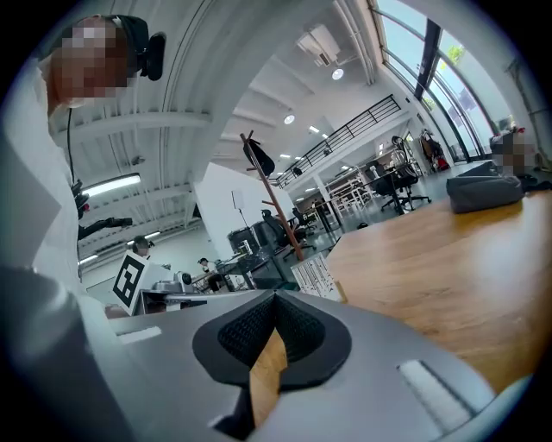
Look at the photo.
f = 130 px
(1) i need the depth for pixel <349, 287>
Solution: 0.33 m.
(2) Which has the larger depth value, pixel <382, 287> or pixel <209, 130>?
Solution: Pixel <209, 130>.
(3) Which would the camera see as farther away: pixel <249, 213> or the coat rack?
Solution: Pixel <249, 213>.
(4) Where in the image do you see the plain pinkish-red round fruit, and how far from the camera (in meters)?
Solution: Not in this picture.
